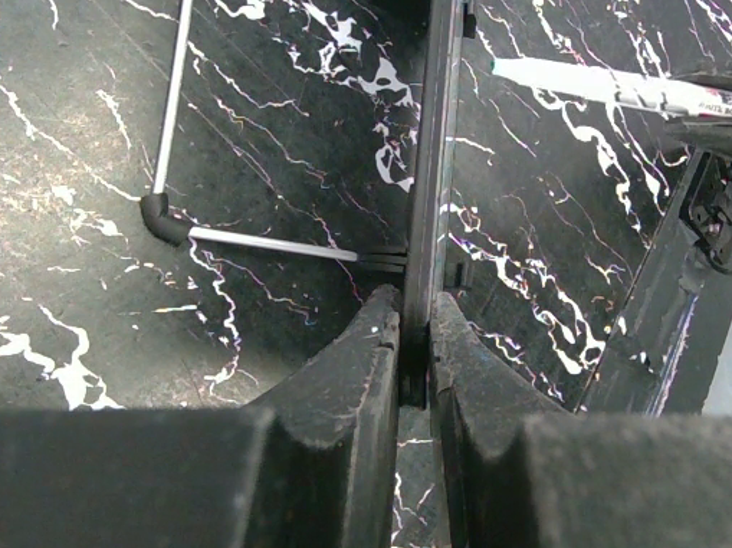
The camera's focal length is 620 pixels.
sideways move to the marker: Right: 77mm.
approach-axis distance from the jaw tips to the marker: 67mm.
